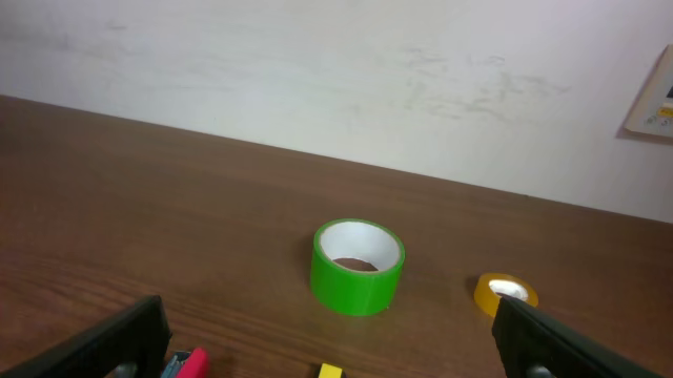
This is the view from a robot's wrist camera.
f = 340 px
Suppose the green tape roll located at <355, 292> stays put and the small yellow tape roll located at <496, 282> is blown toward it. Would the small yellow tape roll located at <496, 282> drift to the right in the photo?
No
Which vertical edge of the frame is the closest one to the small yellow tape roll located at <496, 282>, right or left?
Right
